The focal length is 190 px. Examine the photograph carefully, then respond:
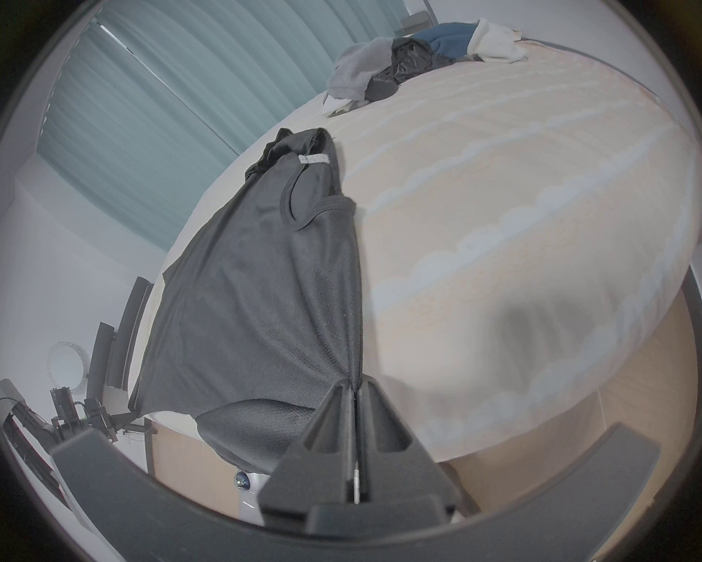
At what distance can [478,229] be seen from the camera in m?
0.091

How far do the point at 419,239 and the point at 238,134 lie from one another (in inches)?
68.42

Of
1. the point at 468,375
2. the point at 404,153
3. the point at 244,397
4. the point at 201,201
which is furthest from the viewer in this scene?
the point at 201,201

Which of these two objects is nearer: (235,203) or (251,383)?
(251,383)

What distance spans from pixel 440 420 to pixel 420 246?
90mm

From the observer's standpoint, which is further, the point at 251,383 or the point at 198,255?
the point at 198,255

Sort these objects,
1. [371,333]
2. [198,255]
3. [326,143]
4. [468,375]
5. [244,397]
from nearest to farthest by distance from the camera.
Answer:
1. [468,375]
2. [371,333]
3. [244,397]
4. [326,143]
5. [198,255]

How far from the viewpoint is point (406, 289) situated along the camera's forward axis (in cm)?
9.8

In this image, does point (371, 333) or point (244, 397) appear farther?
point (244, 397)

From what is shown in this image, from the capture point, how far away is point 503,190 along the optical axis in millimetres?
91

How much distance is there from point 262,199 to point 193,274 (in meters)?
0.179

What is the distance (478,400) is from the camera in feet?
0.205

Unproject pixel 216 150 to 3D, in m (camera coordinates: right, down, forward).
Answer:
(-1.078, -1.054, 1.139)

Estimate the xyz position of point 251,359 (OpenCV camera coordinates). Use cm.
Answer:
(-7.5, 5.9, 12.9)

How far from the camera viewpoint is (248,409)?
10.7 centimetres

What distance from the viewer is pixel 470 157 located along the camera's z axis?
114 millimetres

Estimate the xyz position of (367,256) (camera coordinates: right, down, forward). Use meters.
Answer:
(0.011, -0.016, 0.120)

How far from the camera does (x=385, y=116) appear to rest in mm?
211

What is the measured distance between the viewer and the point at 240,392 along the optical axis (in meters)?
0.122

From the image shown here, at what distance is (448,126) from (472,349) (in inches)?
7.99

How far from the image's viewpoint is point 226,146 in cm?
114.3

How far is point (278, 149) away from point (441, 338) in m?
0.358

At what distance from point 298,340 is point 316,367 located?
0.070 ft
